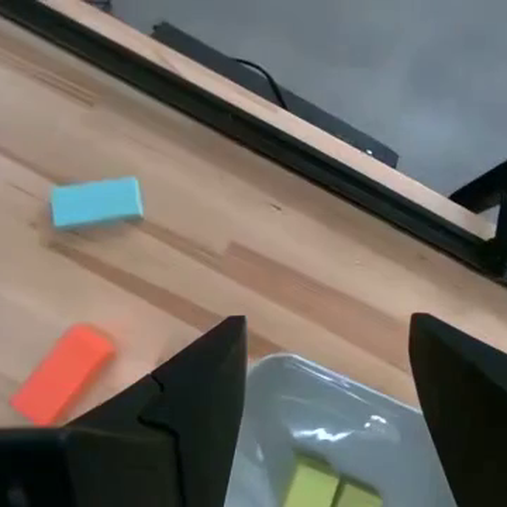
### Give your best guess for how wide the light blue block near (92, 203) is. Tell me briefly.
Around 3.1 cm across.

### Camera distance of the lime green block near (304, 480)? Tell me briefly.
Approximately 29.9 cm.

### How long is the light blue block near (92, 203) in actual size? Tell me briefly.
Around 6.3 cm, longest side.

